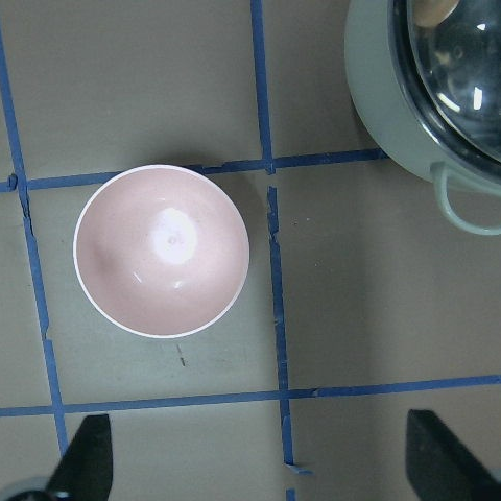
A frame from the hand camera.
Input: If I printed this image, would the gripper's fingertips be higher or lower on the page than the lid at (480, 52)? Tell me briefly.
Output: In the image, the gripper's fingertips appear lower than the lid at (480, 52).
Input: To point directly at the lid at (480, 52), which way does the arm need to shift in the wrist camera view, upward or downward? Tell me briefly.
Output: Up, in the camera frame.
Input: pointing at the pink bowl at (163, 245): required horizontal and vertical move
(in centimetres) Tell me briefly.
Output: Approximately 6.5cm left and 3.1cm up.
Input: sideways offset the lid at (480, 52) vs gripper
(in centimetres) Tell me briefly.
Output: Should be 20.1cm right.
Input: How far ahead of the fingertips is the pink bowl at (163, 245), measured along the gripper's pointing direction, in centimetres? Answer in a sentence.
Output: The pink bowl at (163, 245) is 31.1cm ahead.
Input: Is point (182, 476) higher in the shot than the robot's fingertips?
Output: No.
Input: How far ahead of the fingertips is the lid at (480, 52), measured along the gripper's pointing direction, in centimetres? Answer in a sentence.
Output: That'd be 25.1cm.
